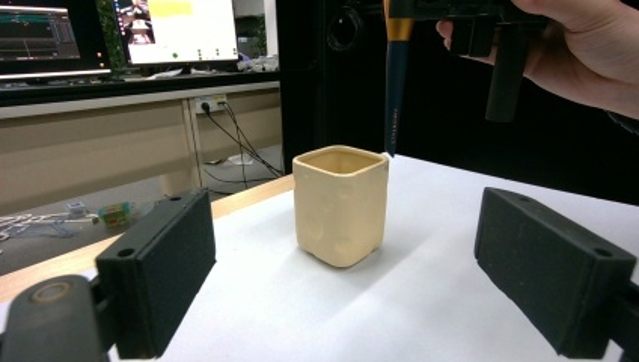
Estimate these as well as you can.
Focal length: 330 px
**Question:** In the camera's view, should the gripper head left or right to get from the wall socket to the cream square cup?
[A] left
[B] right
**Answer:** [B]

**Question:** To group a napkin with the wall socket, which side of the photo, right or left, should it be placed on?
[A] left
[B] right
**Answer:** [A]

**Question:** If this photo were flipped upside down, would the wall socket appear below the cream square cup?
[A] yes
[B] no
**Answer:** [A]

